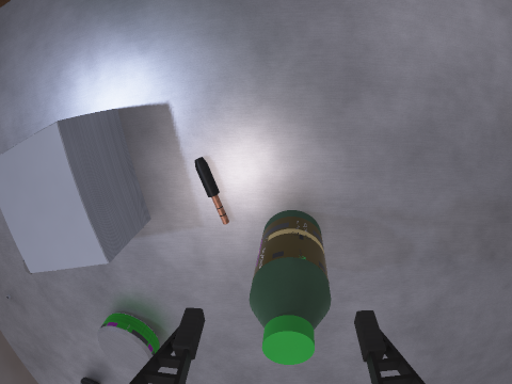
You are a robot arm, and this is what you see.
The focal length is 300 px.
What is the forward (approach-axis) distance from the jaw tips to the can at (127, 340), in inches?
4.7 inches

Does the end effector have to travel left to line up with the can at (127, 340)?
yes

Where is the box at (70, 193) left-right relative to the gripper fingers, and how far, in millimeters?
left by 154 millimeters

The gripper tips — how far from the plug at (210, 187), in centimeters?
15.7 centimeters

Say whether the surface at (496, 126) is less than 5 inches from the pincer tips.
no

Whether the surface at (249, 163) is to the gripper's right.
no

